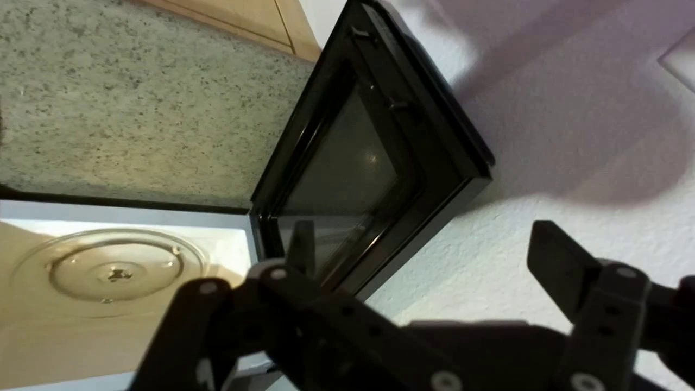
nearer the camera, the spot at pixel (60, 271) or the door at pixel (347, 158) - the door at pixel (347, 158)
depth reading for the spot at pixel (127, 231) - 58 cm
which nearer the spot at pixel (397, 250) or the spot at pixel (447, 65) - the spot at pixel (397, 250)
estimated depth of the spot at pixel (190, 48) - 44 cm
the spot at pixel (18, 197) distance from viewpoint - 53 cm
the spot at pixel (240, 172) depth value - 63 cm
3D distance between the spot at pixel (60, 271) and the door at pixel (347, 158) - 48 cm
